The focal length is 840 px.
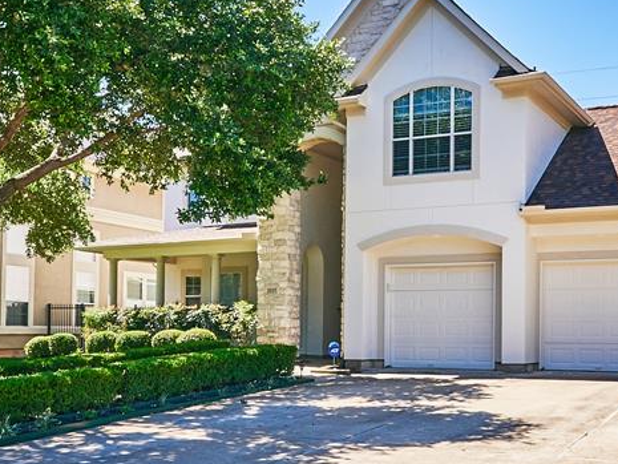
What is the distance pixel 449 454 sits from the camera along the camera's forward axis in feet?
30.8

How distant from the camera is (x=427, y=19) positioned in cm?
1877

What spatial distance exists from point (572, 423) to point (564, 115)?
34.1ft

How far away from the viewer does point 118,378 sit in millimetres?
13688

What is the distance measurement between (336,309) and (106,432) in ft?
40.6

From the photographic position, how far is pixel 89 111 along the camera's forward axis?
12.5 metres

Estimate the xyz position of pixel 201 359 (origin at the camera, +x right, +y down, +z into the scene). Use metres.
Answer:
(-1.92, 2.32, 15.43)

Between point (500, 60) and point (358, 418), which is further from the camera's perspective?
point (500, 60)

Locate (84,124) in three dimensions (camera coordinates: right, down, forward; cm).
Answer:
(-324, -157, 1270)

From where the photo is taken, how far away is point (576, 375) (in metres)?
16.6

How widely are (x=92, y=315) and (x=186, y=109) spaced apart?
15490 mm

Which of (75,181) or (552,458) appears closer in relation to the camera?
(552,458)

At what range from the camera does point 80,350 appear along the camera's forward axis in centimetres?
2580

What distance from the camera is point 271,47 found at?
1383cm

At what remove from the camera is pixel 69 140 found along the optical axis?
16.3m

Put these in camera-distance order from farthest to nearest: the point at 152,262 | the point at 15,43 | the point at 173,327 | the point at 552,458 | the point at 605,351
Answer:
the point at 152,262 > the point at 173,327 > the point at 605,351 > the point at 15,43 > the point at 552,458

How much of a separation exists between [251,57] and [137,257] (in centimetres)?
1559

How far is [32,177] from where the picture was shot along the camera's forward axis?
16248mm

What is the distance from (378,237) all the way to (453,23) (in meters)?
5.05

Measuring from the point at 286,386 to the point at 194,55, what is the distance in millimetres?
6974

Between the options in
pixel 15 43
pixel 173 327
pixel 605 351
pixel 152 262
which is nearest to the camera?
pixel 15 43

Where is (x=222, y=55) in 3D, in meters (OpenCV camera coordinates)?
(-1.31, -2.74, 13.29)
